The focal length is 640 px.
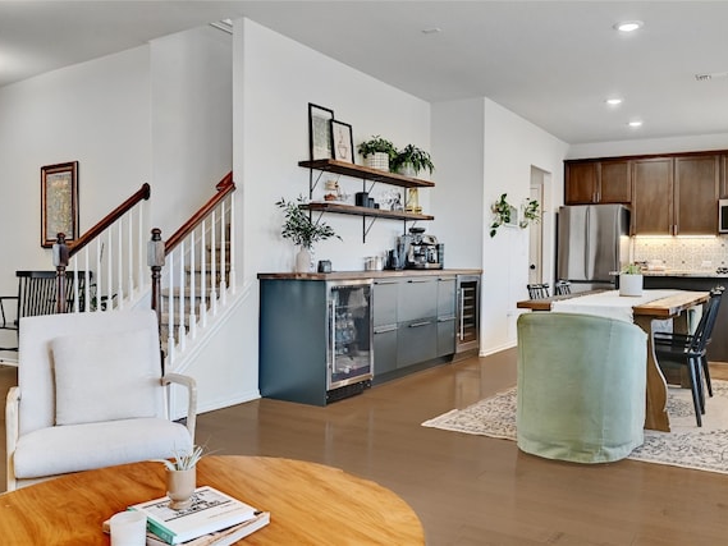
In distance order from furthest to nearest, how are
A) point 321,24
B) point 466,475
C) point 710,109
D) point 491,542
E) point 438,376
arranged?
point 710,109
point 438,376
point 321,24
point 466,475
point 491,542

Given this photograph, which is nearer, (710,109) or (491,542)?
(491,542)

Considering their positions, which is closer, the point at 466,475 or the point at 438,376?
the point at 466,475

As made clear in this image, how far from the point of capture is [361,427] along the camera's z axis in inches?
164

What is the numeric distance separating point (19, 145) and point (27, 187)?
1.56 ft

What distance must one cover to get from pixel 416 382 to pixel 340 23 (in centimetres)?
306

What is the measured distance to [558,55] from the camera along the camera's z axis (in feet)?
18.5

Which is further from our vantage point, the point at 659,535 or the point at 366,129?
the point at 366,129

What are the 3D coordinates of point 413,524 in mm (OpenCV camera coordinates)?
(119, 603, 1536)

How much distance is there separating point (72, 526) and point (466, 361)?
225 inches

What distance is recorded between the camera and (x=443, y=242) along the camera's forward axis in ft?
24.4

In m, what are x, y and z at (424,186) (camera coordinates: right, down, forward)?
(0.65, -0.94, 6.96)

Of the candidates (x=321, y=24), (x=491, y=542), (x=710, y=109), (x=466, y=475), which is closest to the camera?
(x=491, y=542)

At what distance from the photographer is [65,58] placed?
234 inches

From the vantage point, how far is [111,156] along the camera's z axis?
5.86 metres

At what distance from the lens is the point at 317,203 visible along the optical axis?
212 inches

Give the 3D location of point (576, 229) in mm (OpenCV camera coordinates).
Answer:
(3071, -629, 9292)

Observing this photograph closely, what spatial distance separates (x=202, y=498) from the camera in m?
1.60

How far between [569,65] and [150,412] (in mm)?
4945

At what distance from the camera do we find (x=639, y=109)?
25.2ft

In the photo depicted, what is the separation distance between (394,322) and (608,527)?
322cm

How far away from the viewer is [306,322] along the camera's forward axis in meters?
4.83

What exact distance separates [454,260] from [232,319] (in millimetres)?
3339
